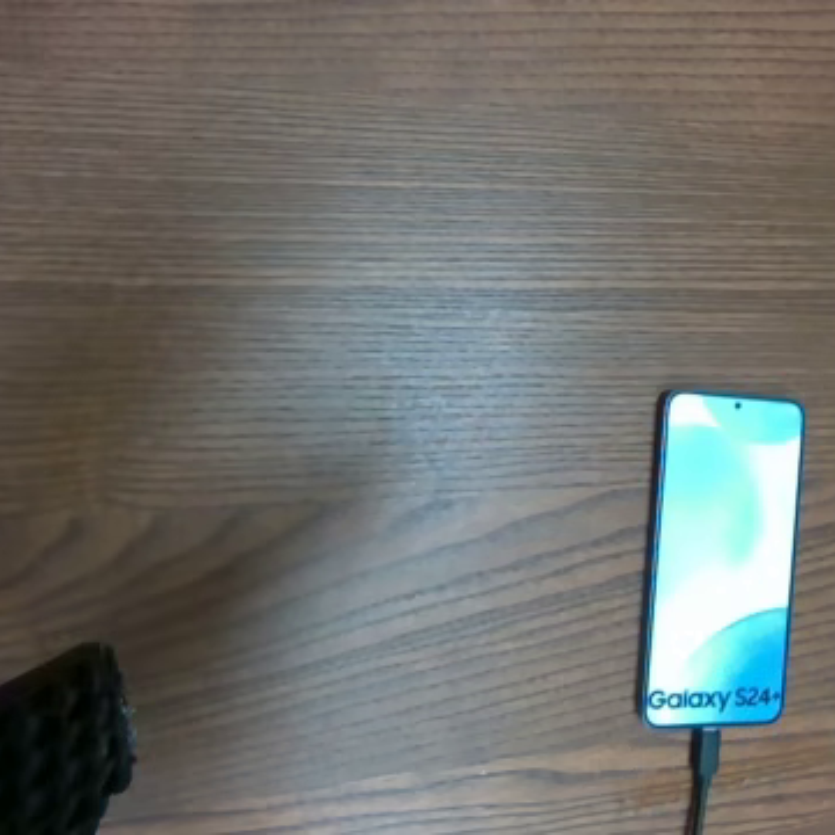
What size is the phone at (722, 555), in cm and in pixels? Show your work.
Real size ≈ 15.6 cm
Opposite edges: (711, 724), (733, 395)
Apparent size = √((733 - 711)² + (724 - 395)²) = 330 px
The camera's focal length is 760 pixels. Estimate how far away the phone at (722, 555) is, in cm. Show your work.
Depth = focal length · real size / apparent size = 760 · 15.6 / 330 = 35.9 cm
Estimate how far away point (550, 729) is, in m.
0.343
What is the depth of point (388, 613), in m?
0.322
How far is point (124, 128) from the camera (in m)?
0.292
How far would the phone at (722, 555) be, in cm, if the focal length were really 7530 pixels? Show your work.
Depth = focal length · real size / apparent size = 7530 · 15.6 / 330 = 356.0 cm
